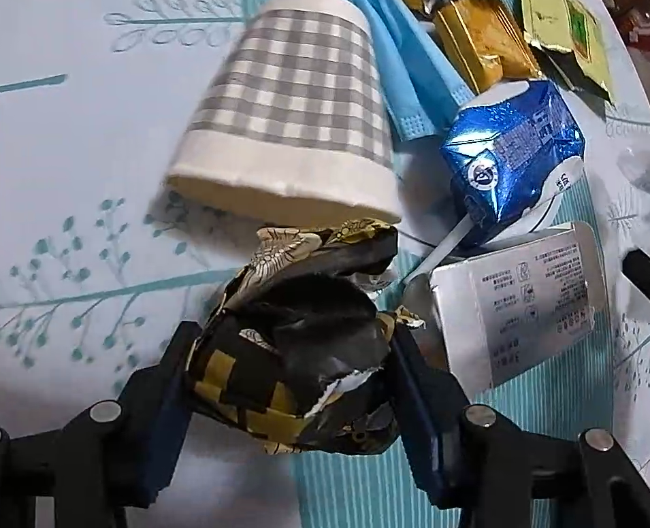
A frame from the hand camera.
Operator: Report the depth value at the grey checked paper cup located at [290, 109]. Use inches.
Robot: 5.3
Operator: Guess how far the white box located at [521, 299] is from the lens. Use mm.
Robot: 184
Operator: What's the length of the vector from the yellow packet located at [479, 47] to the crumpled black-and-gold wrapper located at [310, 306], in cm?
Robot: 19.2
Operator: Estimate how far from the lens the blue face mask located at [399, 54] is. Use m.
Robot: 0.179
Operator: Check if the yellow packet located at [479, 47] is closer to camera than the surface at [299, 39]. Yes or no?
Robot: No
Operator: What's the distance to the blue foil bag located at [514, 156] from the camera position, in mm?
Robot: 174
